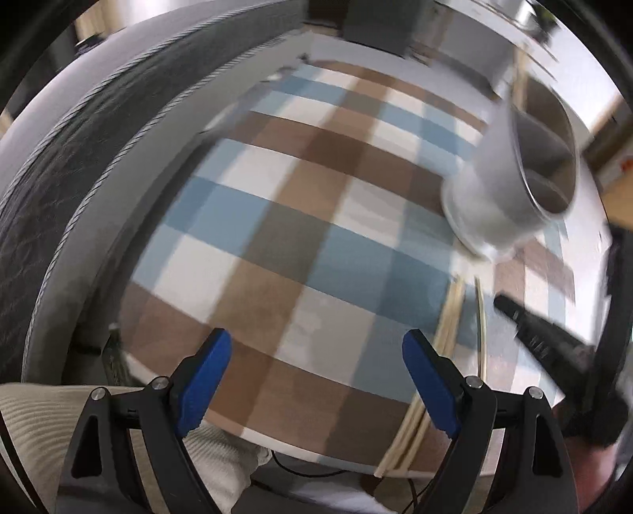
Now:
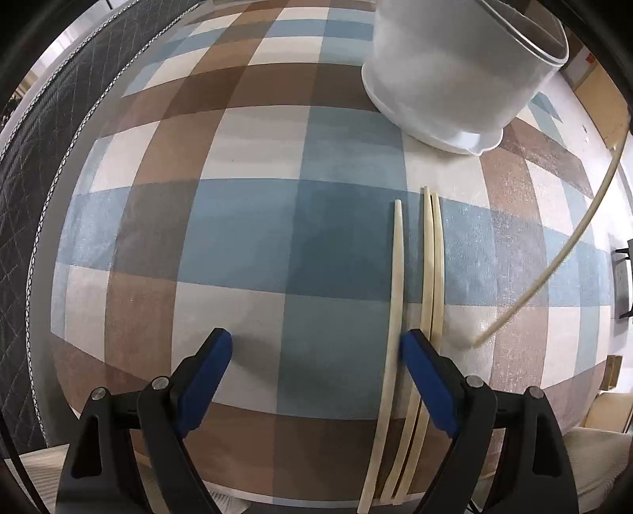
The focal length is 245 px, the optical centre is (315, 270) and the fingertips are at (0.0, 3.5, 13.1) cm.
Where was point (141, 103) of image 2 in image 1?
[275, 130]
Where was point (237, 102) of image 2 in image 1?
[360, 175]
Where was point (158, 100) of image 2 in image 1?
[293, 137]
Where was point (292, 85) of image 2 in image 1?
[397, 177]
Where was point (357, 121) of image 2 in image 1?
[431, 220]
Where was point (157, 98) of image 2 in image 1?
[292, 134]
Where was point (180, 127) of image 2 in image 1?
[315, 173]
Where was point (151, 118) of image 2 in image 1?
[288, 151]
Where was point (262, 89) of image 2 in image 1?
[378, 171]
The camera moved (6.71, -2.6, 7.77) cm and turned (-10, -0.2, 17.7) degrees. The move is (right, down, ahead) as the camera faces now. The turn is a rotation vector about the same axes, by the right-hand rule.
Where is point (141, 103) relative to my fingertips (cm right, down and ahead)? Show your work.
Same point in image 1: (275, 130)
Lens distortion: too large to triangulate
Depth ≈ 15.1 cm
Right of the camera ≈ -17.2 cm
Down from the camera ≈ -16.5 cm
Offset = (right, down, depth) − fingertips = (-17.2, -16.5, 15.1) − (0.0, 3.5, 13.1) = (-17.2, -20.0, 2.0) cm
Would the fingertips close on that exact spot? no
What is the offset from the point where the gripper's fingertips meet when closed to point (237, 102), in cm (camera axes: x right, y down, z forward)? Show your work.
Same point in image 1: (360, 175)
Lens distortion: too large to triangulate
Depth ≈ 14.4 cm
Right of the camera ≈ -5.8 cm
Down from the camera ≈ -12.4 cm
Offset = (right, down, depth) − fingertips = (-5.8, -12.4, 14.4) − (0.0, 3.5, 13.1) = (-5.8, -15.9, 1.3) cm
Would the fingertips close on that exact spot? no
